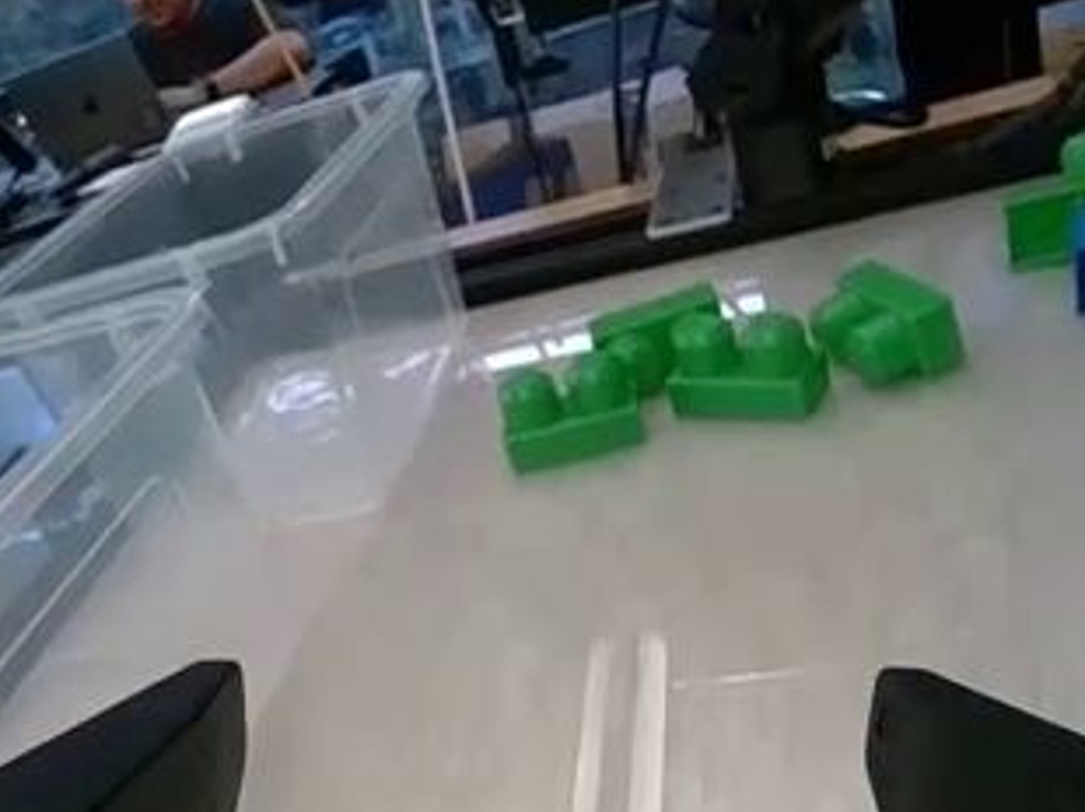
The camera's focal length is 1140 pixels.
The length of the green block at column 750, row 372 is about 63 mm.
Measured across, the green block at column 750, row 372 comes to 44 mm.
